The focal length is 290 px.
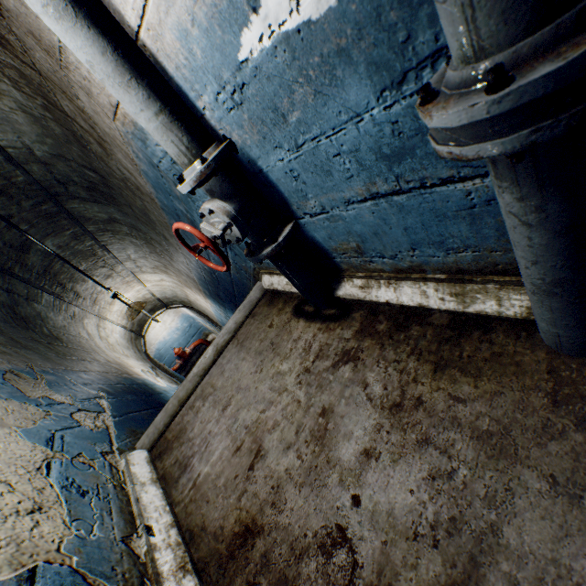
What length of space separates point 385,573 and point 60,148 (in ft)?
11.5

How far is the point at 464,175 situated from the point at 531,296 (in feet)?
1.39

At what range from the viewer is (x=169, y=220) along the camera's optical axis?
2869mm

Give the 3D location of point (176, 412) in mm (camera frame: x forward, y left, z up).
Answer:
(2229, 888, -909)

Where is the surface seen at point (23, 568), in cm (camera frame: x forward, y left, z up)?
(95, 88, -89)

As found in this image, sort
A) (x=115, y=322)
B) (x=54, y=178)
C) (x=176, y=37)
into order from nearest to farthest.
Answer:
(x=176, y=37), (x=54, y=178), (x=115, y=322)

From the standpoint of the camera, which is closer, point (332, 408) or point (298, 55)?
point (298, 55)

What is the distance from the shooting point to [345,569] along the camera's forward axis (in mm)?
982

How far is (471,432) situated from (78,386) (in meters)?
3.13

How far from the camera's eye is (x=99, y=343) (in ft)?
15.5

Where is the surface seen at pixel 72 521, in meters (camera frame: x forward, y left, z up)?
(1.25, 0.94, -0.98)

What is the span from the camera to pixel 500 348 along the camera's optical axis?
113cm

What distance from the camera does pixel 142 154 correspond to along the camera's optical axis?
2.01 metres

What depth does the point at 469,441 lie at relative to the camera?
100cm

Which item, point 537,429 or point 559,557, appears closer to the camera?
point 559,557

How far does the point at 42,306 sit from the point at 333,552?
4.15 metres

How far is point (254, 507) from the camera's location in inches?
52.7

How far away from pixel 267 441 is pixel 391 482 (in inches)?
26.9

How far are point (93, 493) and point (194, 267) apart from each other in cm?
283

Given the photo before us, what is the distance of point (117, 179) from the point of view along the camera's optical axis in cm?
271

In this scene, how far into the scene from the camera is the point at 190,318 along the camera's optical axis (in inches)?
424

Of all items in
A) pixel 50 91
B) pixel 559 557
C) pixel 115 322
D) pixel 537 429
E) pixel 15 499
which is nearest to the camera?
pixel 559 557

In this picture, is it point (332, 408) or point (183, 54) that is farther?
point (332, 408)
